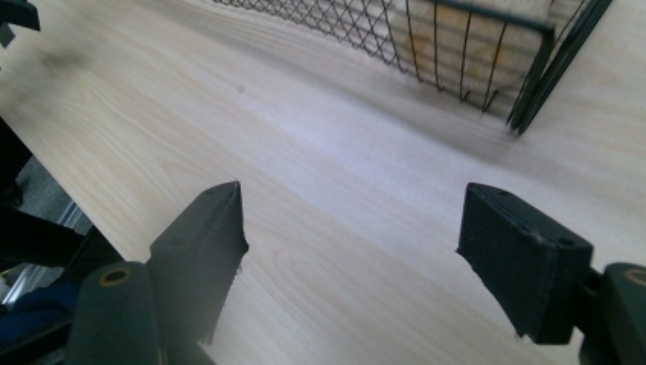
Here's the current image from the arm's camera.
A string stretched from the spot at pixel (156, 41) to the spot at pixel (119, 35) would measure 5.7 cm.
Along the camera's viewing axis, the spot at pixel (156, 41) is 30.0 cm out.
The depth of the spot at pixel (357, 297) is 17.3 cm.
Along the camera's viewing axis, the spot at pixel (255, 102) is 23.6 cm out.
The front-to-back separation from the spot at pixel (316, 282) back to the spot at pixel (119, 35) is 14.1 cm.
The spot at pixel (390, 143) appears at a camera distance of 19.1 cm.
Along the camera's viewing axis, the spot at pixel (51, 195) is 126.6 cm out.
